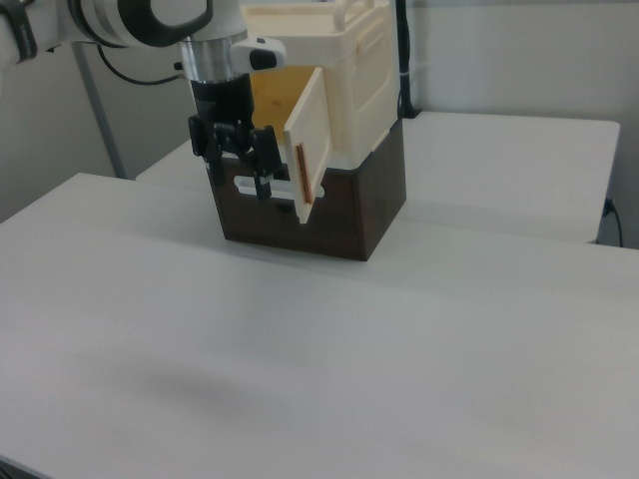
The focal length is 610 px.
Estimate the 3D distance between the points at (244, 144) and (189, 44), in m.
0.14
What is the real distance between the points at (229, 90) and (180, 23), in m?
0.12
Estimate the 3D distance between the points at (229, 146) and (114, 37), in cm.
19.7
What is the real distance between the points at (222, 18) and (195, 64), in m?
0.06
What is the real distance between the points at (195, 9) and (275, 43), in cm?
12.5
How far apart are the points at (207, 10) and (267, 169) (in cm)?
20.5
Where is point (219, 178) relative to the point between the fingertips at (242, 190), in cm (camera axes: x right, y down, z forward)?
-3.6, -1.9, 2.0
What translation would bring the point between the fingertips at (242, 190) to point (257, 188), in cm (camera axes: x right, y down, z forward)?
2.6, 0.1, -4.3
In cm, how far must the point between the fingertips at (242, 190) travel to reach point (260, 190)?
5.2
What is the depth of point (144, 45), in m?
0.66
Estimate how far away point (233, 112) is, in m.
0.77
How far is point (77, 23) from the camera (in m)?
0.69
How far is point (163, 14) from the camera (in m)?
0.64
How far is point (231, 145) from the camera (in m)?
0.80
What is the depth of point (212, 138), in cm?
81.6
